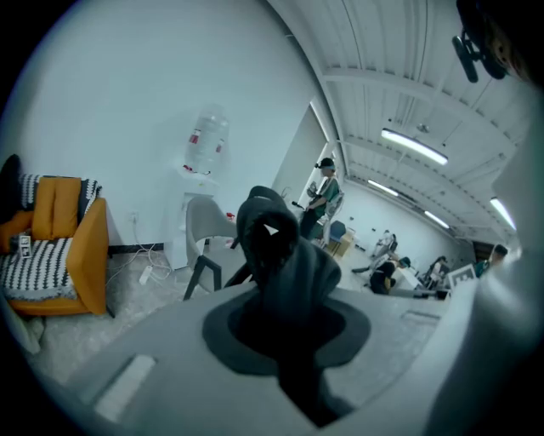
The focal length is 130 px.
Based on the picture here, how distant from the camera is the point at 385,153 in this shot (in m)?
2.238

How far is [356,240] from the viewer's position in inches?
186.41

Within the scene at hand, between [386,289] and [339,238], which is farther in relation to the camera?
[339,238]

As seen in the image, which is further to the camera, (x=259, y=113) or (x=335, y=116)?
(x=335, y=116)

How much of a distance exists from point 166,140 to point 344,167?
17.189 feet

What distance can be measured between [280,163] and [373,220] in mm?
4793

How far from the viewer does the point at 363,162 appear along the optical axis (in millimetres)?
3588

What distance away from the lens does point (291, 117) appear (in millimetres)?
1470

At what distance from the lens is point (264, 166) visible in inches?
63.07

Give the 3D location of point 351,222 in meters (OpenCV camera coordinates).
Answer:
(3.127, 0.235, 4.796)

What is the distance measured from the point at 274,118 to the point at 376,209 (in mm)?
5152

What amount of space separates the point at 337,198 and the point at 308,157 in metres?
1.358

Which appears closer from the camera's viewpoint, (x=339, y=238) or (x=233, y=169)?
(x=233, y=169)

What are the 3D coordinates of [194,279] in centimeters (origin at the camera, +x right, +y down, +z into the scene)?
(-41.2, 32.1, 55.3)

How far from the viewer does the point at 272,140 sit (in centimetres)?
146.9

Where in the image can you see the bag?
(285, 255)

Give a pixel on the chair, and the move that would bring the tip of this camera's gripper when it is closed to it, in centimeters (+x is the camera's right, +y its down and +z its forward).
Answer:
[207, 232], offset (-46.6, 5.5, 70.2)

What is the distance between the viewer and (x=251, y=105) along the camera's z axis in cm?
101.7

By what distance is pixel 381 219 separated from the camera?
428.5cm
